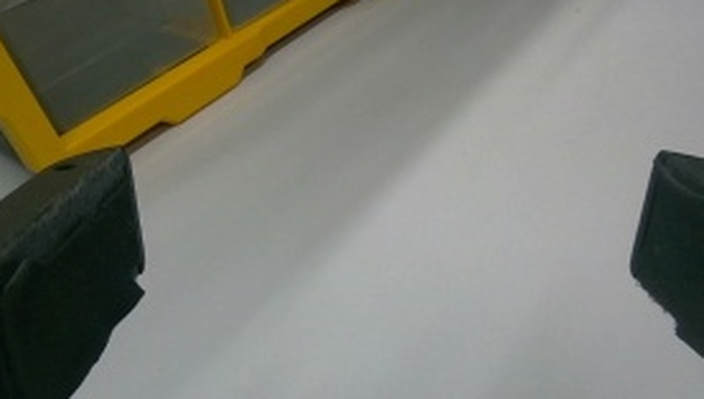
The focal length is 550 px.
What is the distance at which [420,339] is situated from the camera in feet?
0.602

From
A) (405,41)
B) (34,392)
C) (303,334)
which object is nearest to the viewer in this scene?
(34,392)

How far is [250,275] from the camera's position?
8.55 inches

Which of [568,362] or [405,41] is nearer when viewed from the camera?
[568,362]

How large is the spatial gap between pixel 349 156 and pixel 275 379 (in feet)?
0.397

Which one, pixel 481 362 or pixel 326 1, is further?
pixel 326 1

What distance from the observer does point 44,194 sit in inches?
3.09

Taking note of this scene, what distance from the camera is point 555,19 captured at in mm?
345

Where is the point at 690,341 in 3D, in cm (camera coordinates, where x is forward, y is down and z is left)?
(8.2, 2.1, -5.1)

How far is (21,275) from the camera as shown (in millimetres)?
68

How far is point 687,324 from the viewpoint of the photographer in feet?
0.270

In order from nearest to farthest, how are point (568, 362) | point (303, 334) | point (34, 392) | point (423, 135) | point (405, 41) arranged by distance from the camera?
point (34, 392) → point (568, 362) → point (303, 334) → point (423, 135) → point (405, 41)

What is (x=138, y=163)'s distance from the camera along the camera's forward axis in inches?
11.44

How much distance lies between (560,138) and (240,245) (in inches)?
5.96

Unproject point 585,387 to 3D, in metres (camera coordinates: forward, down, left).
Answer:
(0.162, 0.055, -0.069)

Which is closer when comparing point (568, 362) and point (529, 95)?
point (568, 362)

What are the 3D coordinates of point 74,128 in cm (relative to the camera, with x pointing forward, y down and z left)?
(27.8, -3.6, 14.1)

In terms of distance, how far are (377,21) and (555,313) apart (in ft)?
0.857

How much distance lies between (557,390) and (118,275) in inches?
5.14

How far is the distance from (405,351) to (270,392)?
4.5 cm

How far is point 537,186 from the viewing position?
231 millimetres

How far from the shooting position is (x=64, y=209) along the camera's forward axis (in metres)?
0.077

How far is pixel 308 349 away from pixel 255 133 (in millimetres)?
145
